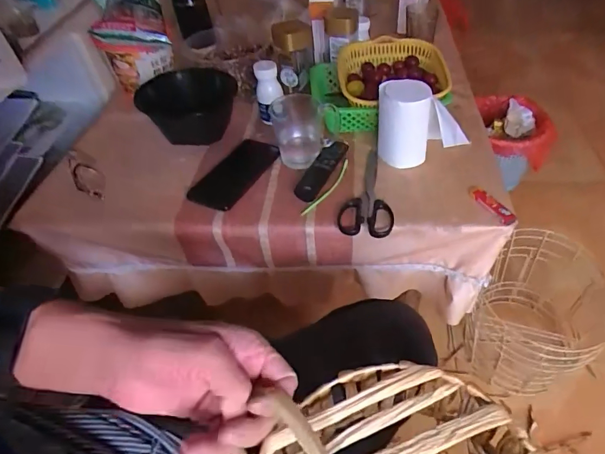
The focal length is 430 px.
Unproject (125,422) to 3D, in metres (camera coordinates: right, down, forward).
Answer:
(-0.151, 0.171, 0.415)

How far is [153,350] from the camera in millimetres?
308

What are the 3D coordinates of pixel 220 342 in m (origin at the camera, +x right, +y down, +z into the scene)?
(-0.056, 0.082, 0.324)

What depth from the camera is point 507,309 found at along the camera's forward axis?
95.0 centimetres

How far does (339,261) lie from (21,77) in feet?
1.787

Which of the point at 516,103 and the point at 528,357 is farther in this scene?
the point at 516,103

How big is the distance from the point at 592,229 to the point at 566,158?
29.1 cm

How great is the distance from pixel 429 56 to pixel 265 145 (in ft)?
1.208

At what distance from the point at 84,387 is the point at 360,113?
54.9cm

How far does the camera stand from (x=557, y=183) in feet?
4.249

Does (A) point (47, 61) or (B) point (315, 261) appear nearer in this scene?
(B) point (315, 261)

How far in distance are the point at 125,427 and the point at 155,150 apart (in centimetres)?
49.0

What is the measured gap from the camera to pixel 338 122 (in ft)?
2.428

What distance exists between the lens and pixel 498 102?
1.164m

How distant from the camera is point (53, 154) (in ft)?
2.808

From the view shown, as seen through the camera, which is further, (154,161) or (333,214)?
(154,161)

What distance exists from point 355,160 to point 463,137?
191 millimetres

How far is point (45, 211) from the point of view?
73.5 centimetres

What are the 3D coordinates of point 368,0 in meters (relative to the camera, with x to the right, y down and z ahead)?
(0.169, -0.574, 1.033)

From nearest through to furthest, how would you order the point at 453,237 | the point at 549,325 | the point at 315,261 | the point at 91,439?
the point at 91,439, the point at 453,237, the point at 315,261, the point at 549,325

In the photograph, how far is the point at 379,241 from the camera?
0.618 metres

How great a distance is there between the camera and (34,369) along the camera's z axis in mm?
335

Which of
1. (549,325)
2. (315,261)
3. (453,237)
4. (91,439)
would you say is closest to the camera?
(91,439)
